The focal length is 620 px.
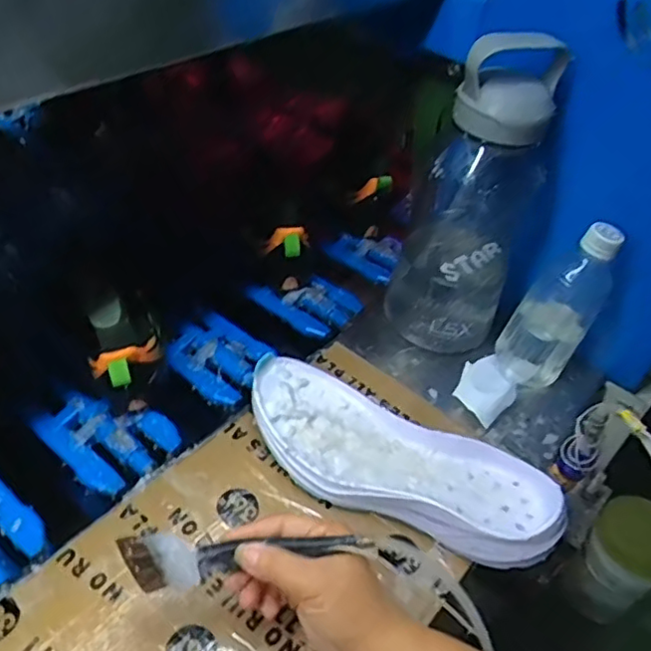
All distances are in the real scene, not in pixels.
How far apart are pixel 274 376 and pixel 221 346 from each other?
141mm

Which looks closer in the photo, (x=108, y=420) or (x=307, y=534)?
(x=307, y=534)

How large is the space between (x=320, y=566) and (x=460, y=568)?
167 millimetres

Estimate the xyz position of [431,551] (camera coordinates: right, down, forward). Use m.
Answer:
(0.085, 0.182, 0.500)

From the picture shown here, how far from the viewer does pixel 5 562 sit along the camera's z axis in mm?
487

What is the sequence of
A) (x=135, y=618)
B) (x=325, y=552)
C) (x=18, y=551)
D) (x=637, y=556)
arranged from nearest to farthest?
(x=325, y=552) → (x=135, y=618) → (x=18, y=551) → (x=637, y=556)

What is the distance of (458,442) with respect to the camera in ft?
1.755

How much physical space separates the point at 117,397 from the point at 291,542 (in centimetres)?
27.3

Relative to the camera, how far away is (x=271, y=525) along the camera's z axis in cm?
41.0

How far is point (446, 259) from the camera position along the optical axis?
622 mm

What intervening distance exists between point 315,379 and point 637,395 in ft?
1.236

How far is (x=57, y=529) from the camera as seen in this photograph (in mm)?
768

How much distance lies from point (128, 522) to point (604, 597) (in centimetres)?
46.7

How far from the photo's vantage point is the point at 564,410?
62.4cm

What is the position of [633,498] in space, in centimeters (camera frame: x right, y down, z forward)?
(30.6, 17.1, 61.9)

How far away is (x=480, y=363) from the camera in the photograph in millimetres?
658

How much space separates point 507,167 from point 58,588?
1.613 feet

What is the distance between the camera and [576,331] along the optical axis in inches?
24.94

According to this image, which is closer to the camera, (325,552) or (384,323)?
(325,552)

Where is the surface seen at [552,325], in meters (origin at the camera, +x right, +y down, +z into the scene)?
(0.241, -0.001, 0.660)

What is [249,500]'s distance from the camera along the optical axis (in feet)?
1.667

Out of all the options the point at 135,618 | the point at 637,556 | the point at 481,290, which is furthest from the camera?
the point at 481,290

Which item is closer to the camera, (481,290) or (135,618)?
(135,618)
